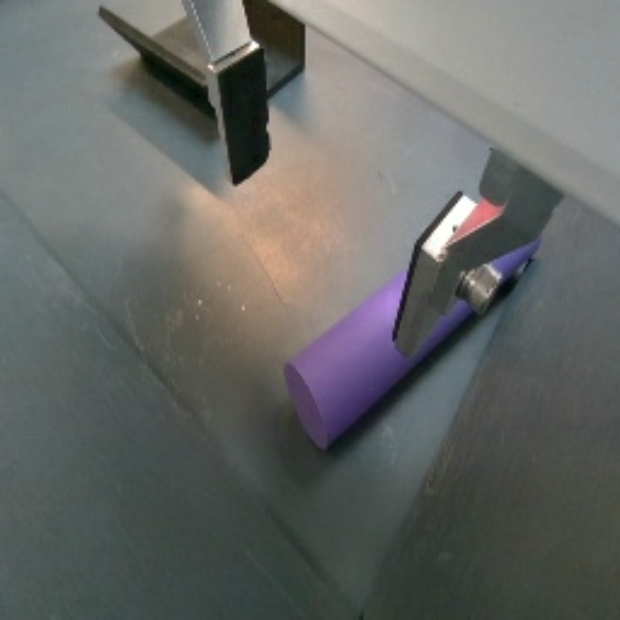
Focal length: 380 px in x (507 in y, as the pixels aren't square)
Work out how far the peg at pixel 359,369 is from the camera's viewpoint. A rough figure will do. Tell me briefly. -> The peg at pixel 359,369 sits 6 in from the camera.
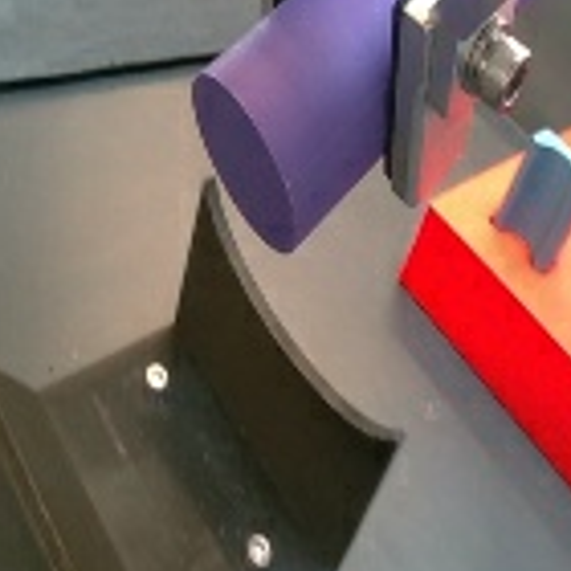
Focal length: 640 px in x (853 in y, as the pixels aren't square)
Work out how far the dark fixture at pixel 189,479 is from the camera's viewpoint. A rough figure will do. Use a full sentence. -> The dark fixture at pixel 189,479 sits 11 in from the camera.
